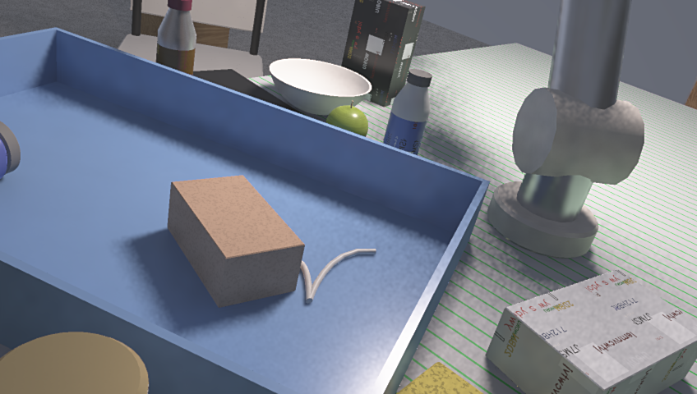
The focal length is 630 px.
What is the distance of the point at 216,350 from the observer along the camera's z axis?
18.80 inches

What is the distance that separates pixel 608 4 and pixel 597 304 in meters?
0.331

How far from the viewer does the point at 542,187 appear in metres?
0.718

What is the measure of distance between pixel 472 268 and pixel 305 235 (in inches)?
7.11

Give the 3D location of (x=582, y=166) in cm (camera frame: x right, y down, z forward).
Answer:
(25.5, -3.4, 68.3)

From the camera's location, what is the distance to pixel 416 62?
1.352 metres

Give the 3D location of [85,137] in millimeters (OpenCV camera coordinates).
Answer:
(-307, -70, 733)

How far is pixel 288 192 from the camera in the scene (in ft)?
2.361

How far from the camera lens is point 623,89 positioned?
1.545 meters

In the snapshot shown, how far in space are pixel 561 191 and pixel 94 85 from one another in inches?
24.00

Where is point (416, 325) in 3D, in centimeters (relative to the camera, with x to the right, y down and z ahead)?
(4.8, 9.0, 43.9)

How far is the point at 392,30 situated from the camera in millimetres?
1004

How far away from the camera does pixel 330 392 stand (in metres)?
0.465

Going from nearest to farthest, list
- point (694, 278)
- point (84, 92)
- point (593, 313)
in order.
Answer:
point (593, 313) → point (694, 278) → point (84, 92)

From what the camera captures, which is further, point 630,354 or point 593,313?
point 593,313

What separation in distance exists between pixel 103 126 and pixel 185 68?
131 millimetres

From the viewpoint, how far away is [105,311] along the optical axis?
0.388 meters

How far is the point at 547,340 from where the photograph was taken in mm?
491

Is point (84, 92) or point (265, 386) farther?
point (84, 92)

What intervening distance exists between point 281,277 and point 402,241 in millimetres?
179

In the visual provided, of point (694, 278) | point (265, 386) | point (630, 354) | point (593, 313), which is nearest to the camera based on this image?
point (265, 386)

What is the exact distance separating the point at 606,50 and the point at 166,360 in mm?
552
